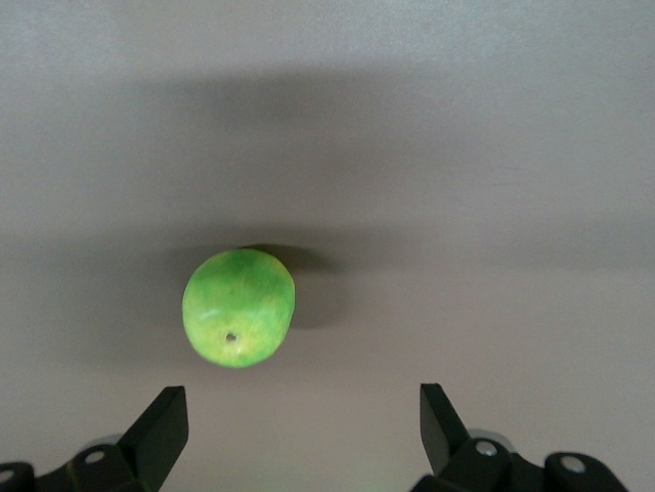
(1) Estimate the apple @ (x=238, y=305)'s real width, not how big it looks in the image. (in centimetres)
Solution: Best guess: 7.6 centimetres.
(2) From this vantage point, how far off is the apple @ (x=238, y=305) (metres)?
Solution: Depth: 0.258 metres.
